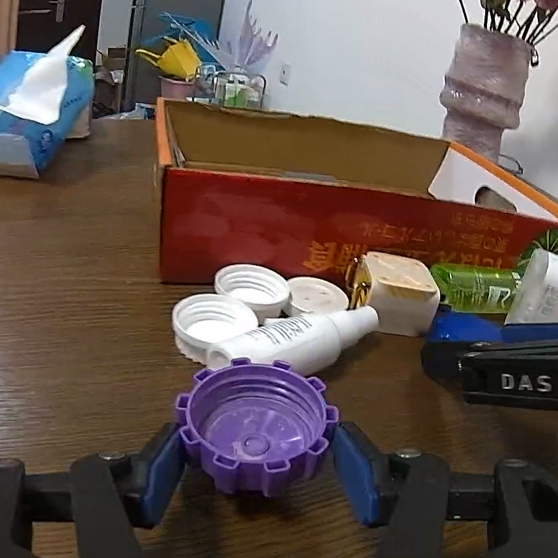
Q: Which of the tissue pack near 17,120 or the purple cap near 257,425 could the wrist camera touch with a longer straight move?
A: The tissue pack.
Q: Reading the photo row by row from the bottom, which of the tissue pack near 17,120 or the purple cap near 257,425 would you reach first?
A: The purple cap.
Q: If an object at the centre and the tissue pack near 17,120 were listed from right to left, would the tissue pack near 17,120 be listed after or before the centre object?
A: After.
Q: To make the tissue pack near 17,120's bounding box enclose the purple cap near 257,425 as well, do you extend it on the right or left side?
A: Right.
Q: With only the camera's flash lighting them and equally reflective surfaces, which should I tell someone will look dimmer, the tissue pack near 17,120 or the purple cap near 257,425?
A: The tissue pack.
